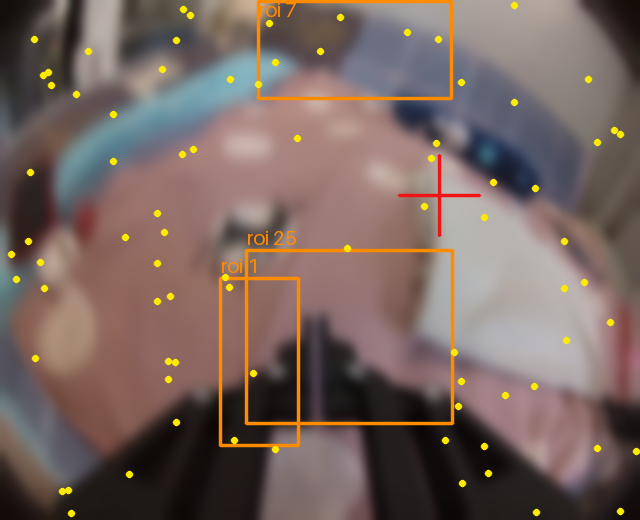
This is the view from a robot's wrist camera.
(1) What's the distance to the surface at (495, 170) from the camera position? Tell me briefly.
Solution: Roughly 15.2in.
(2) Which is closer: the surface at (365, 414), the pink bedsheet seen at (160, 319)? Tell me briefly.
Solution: The surface at (365, 414) is closer to the camera.
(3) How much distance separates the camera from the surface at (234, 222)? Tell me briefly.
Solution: About 7.5in from the camera.
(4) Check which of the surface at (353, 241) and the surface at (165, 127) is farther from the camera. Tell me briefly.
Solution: The surface at (165, 127) is further.
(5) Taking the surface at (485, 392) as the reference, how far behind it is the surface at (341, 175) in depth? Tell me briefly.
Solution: That's about 4.7in.
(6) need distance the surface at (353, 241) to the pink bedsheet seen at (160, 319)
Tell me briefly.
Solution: About 5.9in apart.
